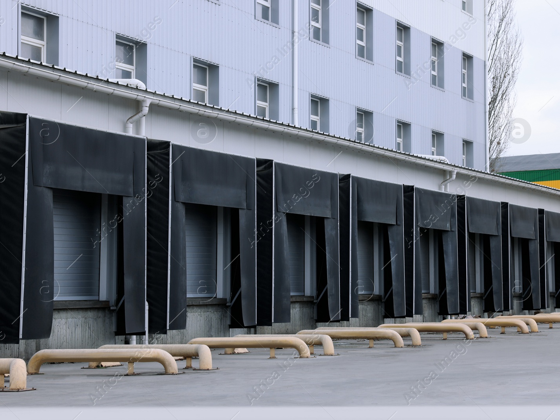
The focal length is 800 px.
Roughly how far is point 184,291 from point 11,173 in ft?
12.7

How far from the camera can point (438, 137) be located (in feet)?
98.5

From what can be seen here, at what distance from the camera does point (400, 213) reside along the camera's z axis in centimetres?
2010

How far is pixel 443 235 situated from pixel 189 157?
414 inches

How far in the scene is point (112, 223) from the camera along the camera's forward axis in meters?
13.1

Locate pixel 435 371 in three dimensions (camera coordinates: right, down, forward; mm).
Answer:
(1906, 1988, 9885)

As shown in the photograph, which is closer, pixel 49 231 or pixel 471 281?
pixel 49 231

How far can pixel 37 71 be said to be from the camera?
11.5 meters

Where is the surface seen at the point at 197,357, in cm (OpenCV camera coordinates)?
(-114, 205, 1116)

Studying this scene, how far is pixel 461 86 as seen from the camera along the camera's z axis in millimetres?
31743

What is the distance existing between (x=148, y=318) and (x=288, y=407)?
6710mm

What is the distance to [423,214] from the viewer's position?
69.0 feet

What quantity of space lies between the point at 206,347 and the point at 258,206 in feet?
18.0

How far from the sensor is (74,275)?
12.6 metres

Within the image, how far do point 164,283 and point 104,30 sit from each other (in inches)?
257

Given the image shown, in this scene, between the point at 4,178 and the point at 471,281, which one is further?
the point at 471,281

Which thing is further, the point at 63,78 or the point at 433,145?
the point at 433,145

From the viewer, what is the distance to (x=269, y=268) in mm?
15641

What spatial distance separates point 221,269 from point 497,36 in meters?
33.8

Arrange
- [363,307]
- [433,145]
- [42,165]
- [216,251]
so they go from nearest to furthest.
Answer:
[42,165] < [216,251] < [363,307] < [433,145]

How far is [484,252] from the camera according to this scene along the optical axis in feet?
83.7

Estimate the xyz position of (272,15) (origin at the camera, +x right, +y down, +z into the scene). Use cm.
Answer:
(-19, -533, 2203)

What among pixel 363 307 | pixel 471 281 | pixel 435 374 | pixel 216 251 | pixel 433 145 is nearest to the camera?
pixel 435 374
